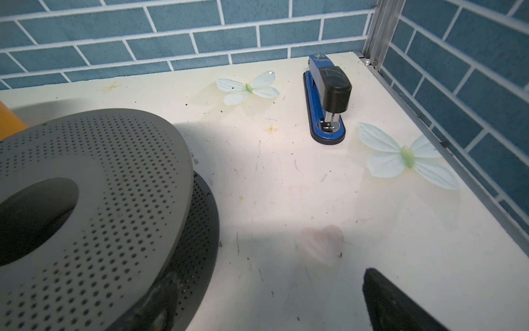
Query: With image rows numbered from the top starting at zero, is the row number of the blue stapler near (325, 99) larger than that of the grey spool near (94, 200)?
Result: no
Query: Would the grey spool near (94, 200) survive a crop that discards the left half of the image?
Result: no
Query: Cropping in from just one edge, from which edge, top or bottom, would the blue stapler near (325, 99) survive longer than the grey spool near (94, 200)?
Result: bottom
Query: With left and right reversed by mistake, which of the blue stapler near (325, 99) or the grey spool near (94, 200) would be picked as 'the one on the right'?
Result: the grey spool
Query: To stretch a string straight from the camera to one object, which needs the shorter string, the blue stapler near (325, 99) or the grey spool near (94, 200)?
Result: the grey spool
